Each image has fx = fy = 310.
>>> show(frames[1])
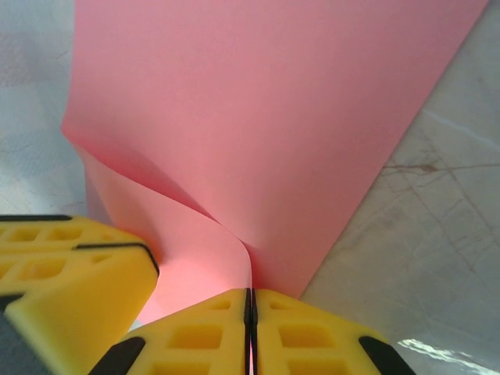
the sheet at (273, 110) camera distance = 7 centimetres
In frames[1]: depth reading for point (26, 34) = 11 centimetres
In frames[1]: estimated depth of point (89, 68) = 10 centimetres
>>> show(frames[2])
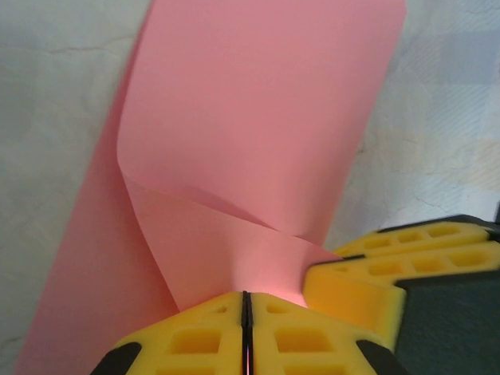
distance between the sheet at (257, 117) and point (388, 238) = 7 centimetres
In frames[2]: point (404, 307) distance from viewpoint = 9 centimetres
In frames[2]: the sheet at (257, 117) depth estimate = 9 centimetres
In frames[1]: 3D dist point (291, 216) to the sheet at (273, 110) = 3 centimetres
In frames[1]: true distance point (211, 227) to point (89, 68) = 7 centimetres
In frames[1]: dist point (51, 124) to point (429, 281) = 14 centimetres
